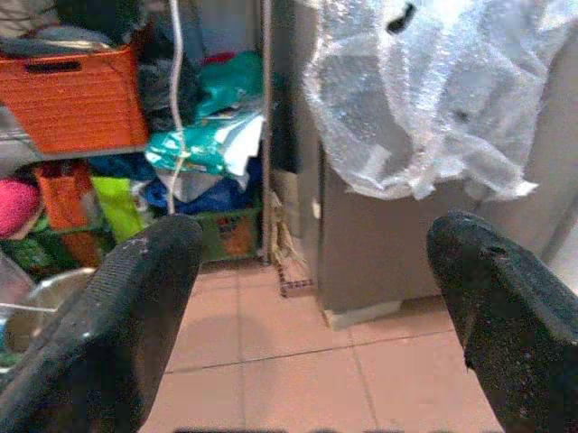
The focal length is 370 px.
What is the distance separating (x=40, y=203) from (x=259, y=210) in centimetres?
52.2

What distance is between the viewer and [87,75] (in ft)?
2.316

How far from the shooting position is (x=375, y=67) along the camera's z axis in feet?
1.674

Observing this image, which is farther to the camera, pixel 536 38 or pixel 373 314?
pixel 373 314

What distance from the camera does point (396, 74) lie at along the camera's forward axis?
0.484m

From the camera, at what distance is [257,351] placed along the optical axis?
912mm

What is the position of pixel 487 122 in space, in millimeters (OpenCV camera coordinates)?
(292, -142, 548)

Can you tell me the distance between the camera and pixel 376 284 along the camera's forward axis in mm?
874

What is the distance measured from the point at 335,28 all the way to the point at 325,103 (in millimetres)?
102

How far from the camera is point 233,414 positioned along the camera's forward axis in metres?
0.811

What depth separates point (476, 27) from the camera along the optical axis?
1.543 feet

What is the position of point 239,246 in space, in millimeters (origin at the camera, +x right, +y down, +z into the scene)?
(-145, 84, 1027)

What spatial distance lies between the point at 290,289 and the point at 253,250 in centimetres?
15.1

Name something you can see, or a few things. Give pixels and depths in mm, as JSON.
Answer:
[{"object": "bubble wrap", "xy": [434, 89], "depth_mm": 491}]

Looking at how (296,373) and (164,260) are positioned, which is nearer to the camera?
(164,260)

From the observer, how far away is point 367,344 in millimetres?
913

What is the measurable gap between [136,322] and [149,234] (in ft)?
0.072

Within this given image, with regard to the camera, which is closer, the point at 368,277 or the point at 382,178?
the point at 382,178
